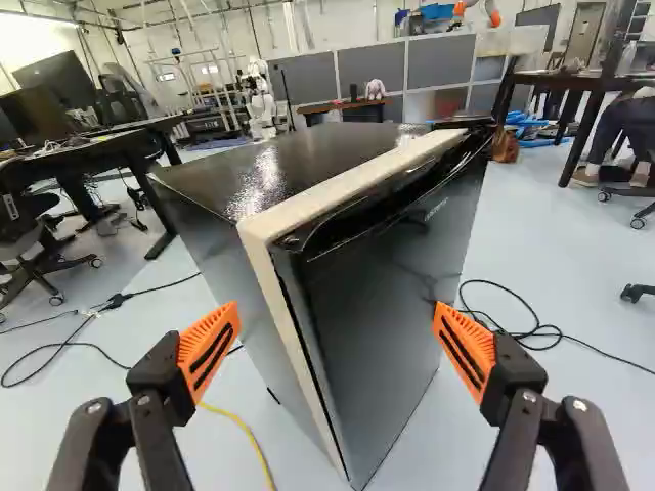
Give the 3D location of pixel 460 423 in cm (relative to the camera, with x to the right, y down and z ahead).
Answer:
(36.7, 50.3, 72.8)

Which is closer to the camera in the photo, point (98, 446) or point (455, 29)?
point (98, 446)

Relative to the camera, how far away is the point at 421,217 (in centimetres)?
31.2

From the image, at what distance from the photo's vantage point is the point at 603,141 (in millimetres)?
1932

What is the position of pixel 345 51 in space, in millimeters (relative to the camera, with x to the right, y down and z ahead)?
(84, -2393, 2798)

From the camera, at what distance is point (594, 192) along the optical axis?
183.0 cm

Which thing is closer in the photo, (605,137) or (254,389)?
(254,389)

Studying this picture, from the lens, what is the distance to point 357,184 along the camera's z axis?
0.265 metres

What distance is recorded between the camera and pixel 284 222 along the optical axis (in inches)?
8.44

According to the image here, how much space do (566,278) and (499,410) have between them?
1.499 metres

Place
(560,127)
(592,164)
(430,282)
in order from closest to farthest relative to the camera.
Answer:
(430,282), (592,164), (560,127)

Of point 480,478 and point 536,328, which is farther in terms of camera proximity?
point 536,328

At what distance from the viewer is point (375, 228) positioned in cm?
24.4

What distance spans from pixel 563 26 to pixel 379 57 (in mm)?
6378

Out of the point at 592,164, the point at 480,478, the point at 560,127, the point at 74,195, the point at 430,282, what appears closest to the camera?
the point at 430,282

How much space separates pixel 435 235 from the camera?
14.60 inches

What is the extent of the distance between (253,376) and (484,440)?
0.780 meters

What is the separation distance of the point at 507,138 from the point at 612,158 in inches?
38.21

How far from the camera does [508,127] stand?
113.09 inches

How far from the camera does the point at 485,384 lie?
0.390 ft

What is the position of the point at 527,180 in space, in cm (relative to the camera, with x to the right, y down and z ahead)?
(166.9, -67.4, 212.5)

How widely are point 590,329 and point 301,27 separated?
4.204m

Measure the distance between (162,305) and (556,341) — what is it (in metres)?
1.842
